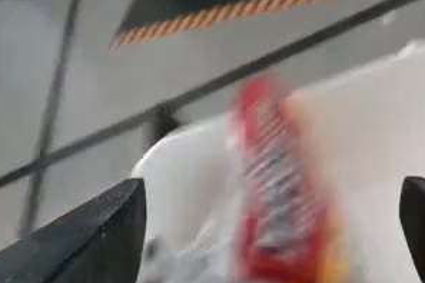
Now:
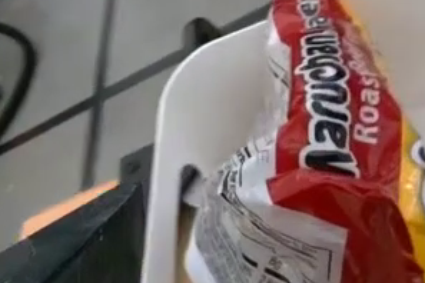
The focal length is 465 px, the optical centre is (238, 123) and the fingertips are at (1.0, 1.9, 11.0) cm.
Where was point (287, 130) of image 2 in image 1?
[244, 225]
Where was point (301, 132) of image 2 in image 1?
[255, 227]
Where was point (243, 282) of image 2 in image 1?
out of view
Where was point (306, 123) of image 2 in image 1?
[259, 220]
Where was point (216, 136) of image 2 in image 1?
[178, 216]
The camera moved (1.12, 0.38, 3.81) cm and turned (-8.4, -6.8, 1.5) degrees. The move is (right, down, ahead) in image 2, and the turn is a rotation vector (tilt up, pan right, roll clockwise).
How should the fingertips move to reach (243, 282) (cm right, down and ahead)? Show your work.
In image 1: out of view, so can't triangulate
Depth ~ 9.5 cm
Right of the camera = (x - centre x) * depth / focal length = (243 - 238) * 9.5 / 465 = 0.1 cm
Down from the camera = (y - centre y) * depth / focal length = (282 - 123) * 9.5 / 465 = 3.2 cm
From the fingertips = (right, down, depth) - fingertips = (0.1, 3.2, 9.5) - (1.0, 1.9, 11.0) = (-0.9, 1.3, -1.5) cm
Between the fingers? yes
